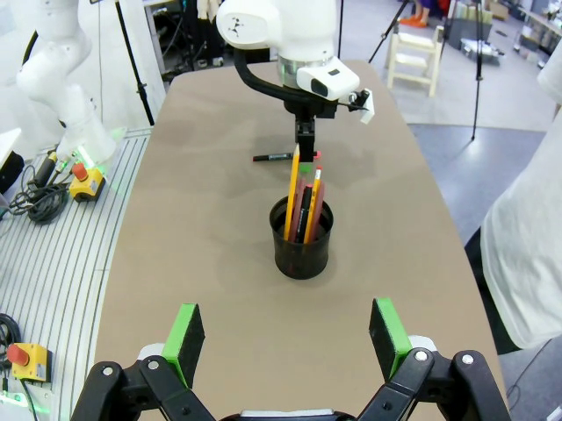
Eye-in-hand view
Operator: depth of pixel [169, 16]
(Unit: metres) Digits only.
Robot: 3.121
Operator: depth of pixel [449, 68]
(Unit: metres) Digits only.
Robot: 2.884
Operator: depth of pixel [343, 367]
(Unit: metres) Digits only.
Robot: 0.381
Operator: depth of pixel [507, 149]
(Unit: metres) Digits only.
Robot: 2.063
Operator: depth of pixel [510, 361]
(Unit: metres) Digits only.
Robot: 1.149
Operator: depth of pixel [36, 58]
(Unit: metres) Digits only.
Robot: 0.524
Operator: Give the depth of pixel [409, 207] relative to the camera. (Unit: metres) Digits only.
Robot: 0.535
Operator: Tell me how far it is between pixel [449, 68] and pixel [343, 367]. (Unit: metres) Digits only.
Robot: 3.573
